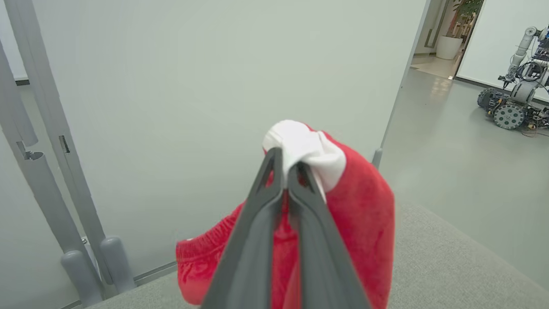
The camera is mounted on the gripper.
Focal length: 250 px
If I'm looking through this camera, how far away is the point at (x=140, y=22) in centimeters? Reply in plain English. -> That's 40.1 centimeters.
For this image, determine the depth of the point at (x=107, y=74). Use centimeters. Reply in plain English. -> Somewhere near 41.2 centimeters.
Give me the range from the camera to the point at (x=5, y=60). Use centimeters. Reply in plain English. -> Roughly 33.6 centimeters.
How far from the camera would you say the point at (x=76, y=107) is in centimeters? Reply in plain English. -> The camera is 41.0 centimeters from the point at (x=76, y=107).
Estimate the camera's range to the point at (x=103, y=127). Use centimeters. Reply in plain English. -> About 44.6 centimeters from the camera.
